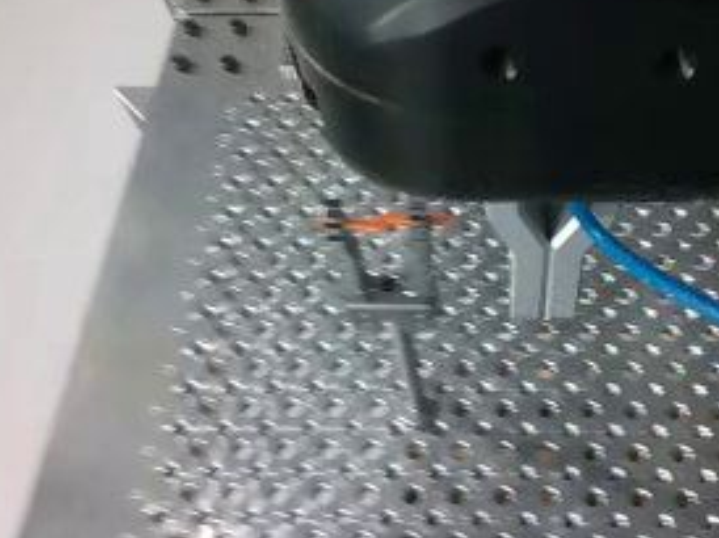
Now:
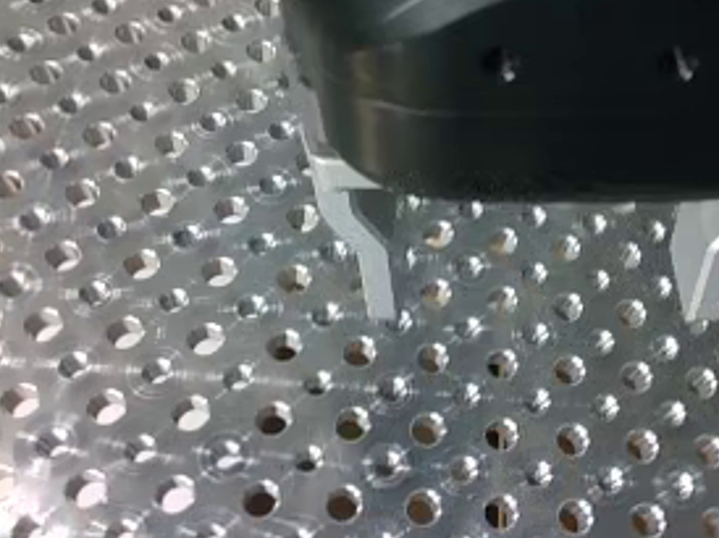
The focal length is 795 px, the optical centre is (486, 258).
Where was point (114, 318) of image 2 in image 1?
out of view
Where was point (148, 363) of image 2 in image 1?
out of view
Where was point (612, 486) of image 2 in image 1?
out of view
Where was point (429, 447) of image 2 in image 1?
out of view
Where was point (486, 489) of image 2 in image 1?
out of view
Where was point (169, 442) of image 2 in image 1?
out of view
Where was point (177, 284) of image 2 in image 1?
out of view
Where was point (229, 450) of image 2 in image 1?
out of view
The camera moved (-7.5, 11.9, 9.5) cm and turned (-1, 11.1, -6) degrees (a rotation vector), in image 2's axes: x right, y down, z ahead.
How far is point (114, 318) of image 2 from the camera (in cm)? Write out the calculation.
In image 1: out of view, so can't triangulate
Depth by eye ~ 21.1 cm
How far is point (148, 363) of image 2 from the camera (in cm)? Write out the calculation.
In image 1: out of view, so can't triangulate
Depth by eye ~ 20.7 cm
